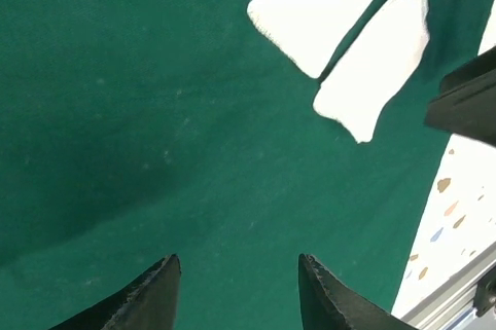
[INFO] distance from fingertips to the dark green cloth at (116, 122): 6.8 cm
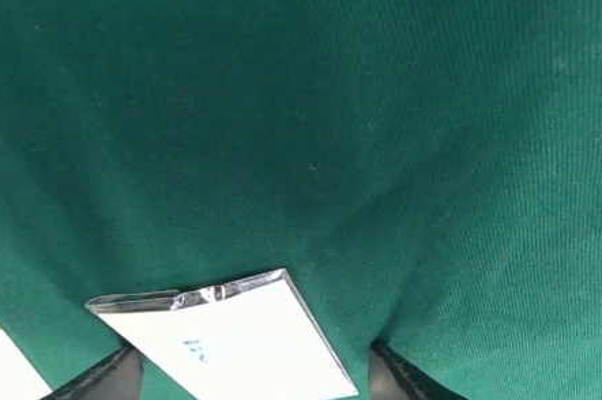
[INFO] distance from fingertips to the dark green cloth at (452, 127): 8.6 cm
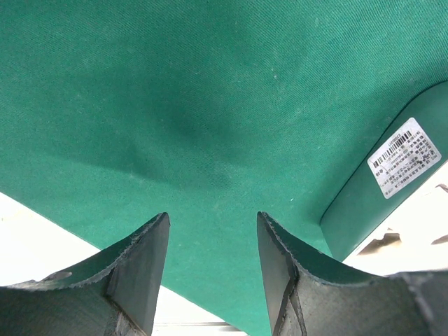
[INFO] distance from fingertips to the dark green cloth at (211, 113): 5.4 cm
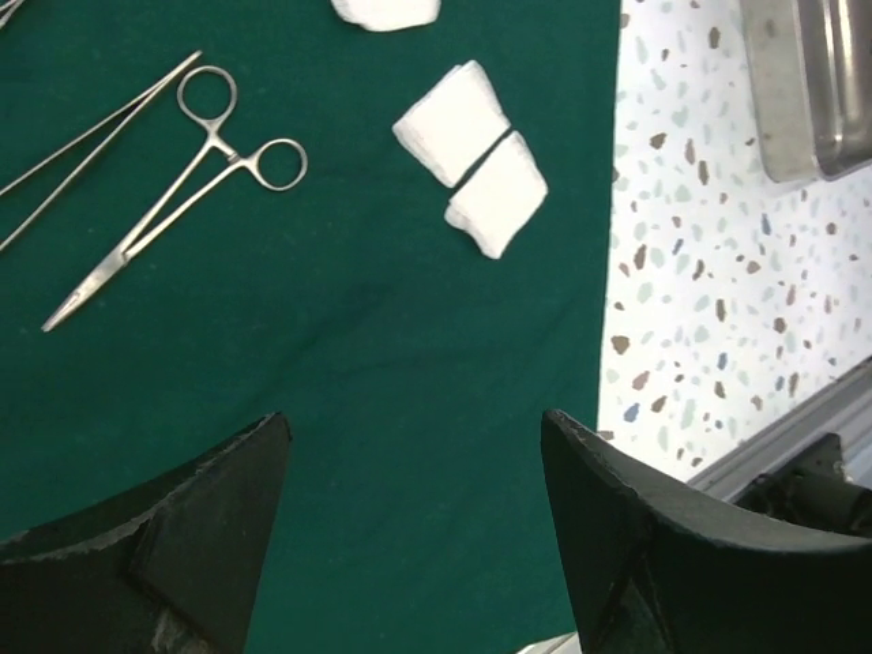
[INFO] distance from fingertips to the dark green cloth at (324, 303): 15.1 cm
